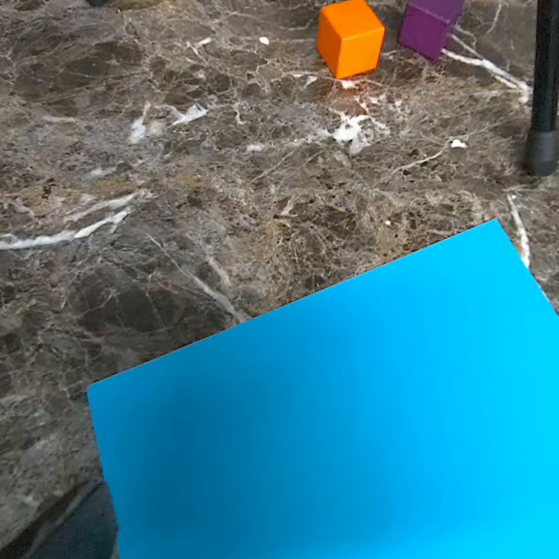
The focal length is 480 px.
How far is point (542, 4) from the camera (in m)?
0.23
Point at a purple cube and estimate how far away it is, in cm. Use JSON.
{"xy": [436, 7], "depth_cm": 29.7}
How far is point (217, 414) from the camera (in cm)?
19.7
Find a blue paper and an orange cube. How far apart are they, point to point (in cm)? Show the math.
Blue paper: at (350, 460), depth ≈ 19.5 cm
Orange cube: at (350, 28), depth ≈ 28.0 cm
Offset across the image ≈ 19.7 cm
Depth offset = 28.0 - 19.5 = 8.5 cm
Distance = sqrt(offset across the image^2 + depth offset^2) = sqrt(19.7^2 + 8.5^2) = 21.5 cm
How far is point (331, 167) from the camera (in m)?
0.27
